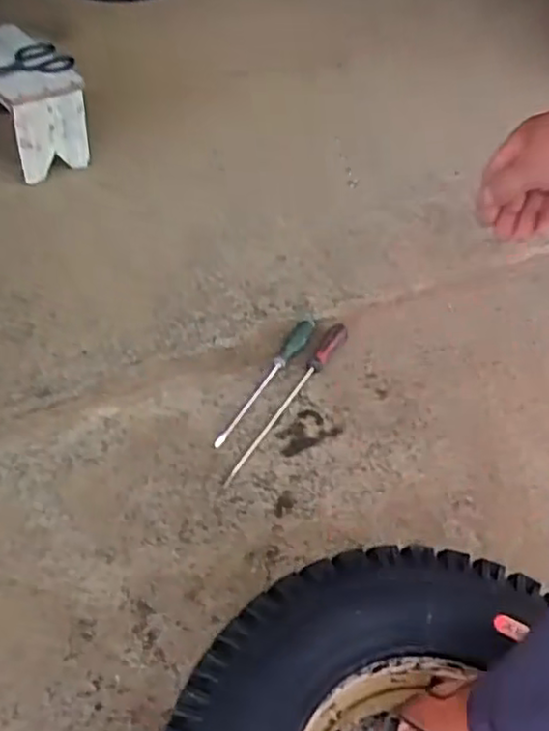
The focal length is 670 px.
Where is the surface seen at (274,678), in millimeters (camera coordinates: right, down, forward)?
(0, 318, 676)

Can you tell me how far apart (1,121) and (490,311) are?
1146 millimetres

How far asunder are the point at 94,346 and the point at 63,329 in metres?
0.068

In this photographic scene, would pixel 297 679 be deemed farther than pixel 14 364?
No

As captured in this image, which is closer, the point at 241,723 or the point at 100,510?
the point at 241,723

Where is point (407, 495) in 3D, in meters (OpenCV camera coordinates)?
(0.202, 0.198, 1.020)

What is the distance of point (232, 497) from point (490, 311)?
69.1cm

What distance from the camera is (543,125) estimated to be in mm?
530

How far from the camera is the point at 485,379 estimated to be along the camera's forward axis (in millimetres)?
1225

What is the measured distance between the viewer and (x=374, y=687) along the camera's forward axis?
731 mm

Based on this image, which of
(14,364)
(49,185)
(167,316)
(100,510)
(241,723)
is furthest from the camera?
(49,185)

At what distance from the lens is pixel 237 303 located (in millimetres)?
1271

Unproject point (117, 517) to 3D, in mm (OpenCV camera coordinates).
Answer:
(-223, 216, 950)

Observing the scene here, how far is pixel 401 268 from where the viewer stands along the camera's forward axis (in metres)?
1.377

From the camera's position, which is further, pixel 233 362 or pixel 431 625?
pixel 233 362

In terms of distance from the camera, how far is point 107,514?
3.127 ft

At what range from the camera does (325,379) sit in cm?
117.2

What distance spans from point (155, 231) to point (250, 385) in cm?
39.4

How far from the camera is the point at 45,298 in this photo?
3.911 ft

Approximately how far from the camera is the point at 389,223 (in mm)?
1442

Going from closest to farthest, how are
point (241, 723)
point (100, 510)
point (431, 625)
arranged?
point (241, 723), point (431, 625), point (100, 510)

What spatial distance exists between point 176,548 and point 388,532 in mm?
306

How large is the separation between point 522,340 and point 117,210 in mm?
825
